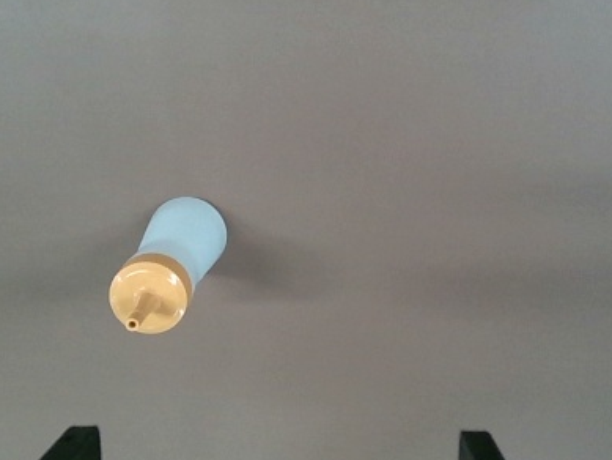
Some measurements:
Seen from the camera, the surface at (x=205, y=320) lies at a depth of 0.595m.
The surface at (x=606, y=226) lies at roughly 0.557m from the camera.
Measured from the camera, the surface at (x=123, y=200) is 0.563m away.
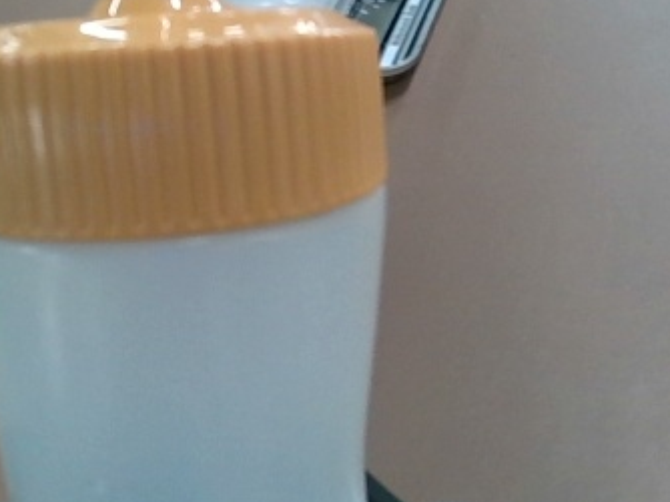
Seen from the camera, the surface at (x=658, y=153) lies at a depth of 0.387m.
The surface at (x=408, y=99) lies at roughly 0.435m from the camera.
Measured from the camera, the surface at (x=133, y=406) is 0.078m away.
